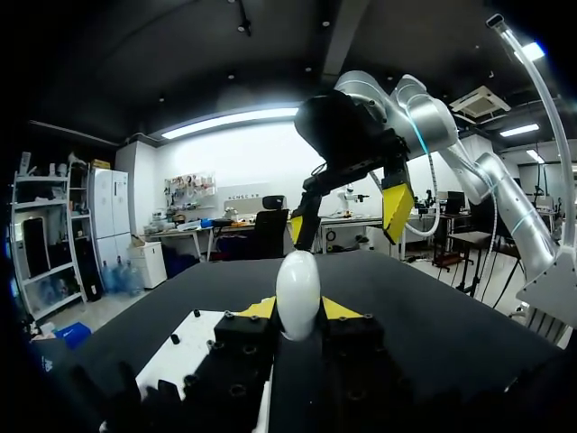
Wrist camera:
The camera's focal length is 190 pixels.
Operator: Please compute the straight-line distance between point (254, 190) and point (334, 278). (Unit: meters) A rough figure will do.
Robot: My estimate is 2.8 m.
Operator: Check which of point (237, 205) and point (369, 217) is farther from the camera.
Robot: point (237, 205)
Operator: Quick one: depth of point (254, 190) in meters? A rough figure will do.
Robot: 3.0 m.
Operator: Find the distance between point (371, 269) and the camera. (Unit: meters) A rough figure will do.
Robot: I'd say 0.5 m.
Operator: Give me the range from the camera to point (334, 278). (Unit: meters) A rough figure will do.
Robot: The camera is 0.4 m from point (334, 278).
